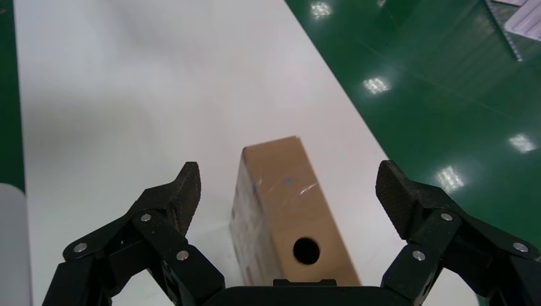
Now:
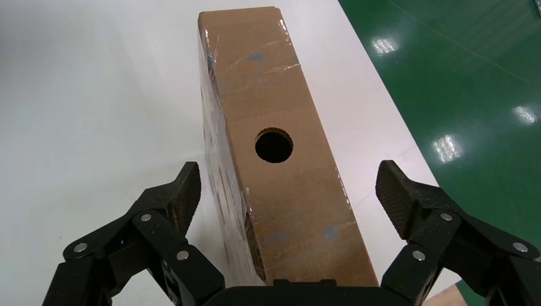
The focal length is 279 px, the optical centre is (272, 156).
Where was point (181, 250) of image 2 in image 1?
on the gripper
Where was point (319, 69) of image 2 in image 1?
[321, 139]
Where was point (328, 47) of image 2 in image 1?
[327, 119]
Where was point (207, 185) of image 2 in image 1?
[234, 254]
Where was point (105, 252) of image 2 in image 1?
on the gripper
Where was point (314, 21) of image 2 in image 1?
[314, 97]
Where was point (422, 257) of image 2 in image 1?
on the gripper
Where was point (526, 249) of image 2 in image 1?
on the gripper
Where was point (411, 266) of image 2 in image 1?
on the gripper
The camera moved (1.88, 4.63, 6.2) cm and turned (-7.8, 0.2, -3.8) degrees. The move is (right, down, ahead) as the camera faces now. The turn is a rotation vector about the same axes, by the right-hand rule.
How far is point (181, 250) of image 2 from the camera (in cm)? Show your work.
Match in image 1: it moves with the camera, so can't triangulate
Depth by eye: about 8.3 cm
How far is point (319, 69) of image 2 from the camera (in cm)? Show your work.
Match in image 1: (321, 139)
Lens distortion: small
Corrected for the turn = (321, 139) rotated by (7.8, -0.2, 3.8) degrees = (323, 104)
Parallax in y = 104 - 69 = 35 px
Pixels from centre = 104 - 156 = -52 px
Depth = (focal length * move down - pixels from centre * move ahead) / parallax = (279 * 4.63 - (-52) * 6.2) / 35 = (1291.77 - (-322.4)) / 35 = 1614.17 / 35 = 46.1 cm
